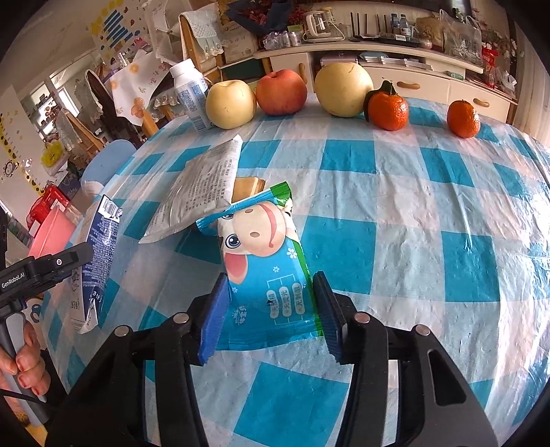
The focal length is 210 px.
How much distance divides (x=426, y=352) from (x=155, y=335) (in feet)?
0.320

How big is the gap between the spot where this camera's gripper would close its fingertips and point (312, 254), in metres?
0.036

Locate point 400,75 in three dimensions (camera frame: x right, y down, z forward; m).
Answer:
(0.720, -0.834, 0.790)

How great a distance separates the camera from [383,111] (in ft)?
0.638

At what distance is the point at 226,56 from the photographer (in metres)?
1.132

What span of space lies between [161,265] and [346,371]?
0.173 meters

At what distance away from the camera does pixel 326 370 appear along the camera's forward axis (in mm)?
97

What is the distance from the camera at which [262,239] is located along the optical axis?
12.7 centimetres

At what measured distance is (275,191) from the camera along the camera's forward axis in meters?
0.150

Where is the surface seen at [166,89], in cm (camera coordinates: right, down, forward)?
(-72.4, -92.1, 109.6)

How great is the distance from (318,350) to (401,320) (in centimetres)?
5.4

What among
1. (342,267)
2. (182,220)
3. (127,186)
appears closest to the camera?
(342,267)

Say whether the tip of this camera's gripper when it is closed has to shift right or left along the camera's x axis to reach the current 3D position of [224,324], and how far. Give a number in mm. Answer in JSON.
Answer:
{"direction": "left", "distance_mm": 28}

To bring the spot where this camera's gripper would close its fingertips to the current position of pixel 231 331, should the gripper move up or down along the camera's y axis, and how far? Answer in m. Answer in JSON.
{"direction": "down", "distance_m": 0.024}

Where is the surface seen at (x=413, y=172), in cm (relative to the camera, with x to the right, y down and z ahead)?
(13.4, -4.9, 16.3)

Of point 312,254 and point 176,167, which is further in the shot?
point 176,167

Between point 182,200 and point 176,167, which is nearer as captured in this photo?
point 182,200

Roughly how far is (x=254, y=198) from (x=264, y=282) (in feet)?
0.197

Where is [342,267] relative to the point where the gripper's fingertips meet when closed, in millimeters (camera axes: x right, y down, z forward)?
(47, -8, 5)

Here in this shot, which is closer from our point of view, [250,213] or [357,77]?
[250,213]

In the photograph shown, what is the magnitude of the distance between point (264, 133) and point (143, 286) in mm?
234

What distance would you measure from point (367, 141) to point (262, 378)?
0.240m

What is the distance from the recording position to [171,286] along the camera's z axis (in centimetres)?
15.9

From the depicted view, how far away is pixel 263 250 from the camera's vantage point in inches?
4.86

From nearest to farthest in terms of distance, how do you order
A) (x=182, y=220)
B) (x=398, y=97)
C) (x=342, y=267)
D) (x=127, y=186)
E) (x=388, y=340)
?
1. (x=388, y=340)
2. (x=342, y=267)
3. (x=182, y=220)
4. (x=398, y=97)
5. (x=127, y=186)

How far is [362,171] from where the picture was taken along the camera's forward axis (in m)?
0.180

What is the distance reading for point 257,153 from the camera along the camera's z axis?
0.239 m
